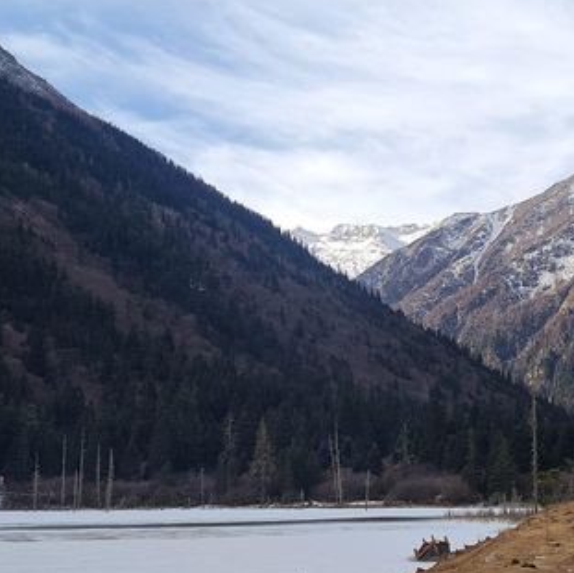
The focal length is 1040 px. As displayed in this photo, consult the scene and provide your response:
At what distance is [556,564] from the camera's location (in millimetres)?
24334

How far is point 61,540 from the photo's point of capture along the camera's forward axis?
75060 millimetres

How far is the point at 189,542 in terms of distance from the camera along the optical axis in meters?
70.6

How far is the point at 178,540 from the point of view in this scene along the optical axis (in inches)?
2888
